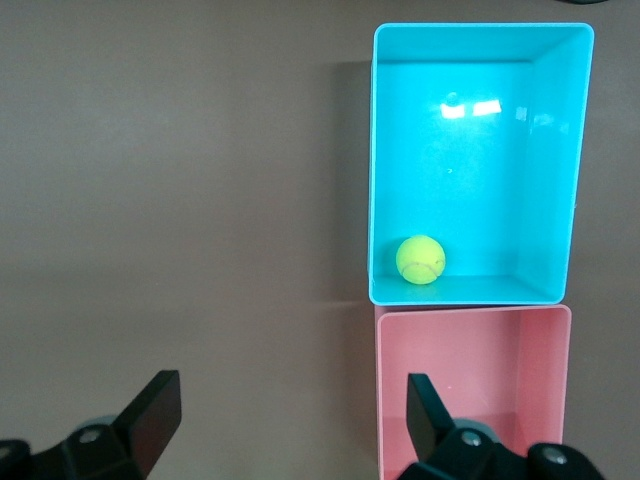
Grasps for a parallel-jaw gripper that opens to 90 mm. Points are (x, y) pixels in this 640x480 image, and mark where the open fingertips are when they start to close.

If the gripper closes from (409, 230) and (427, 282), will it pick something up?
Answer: No

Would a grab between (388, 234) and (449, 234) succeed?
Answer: No

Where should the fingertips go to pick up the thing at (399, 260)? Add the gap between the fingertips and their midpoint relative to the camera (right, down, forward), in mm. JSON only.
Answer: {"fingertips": [[387, 260], [450, 259]], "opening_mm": 87, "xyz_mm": [131, 25, 530]}

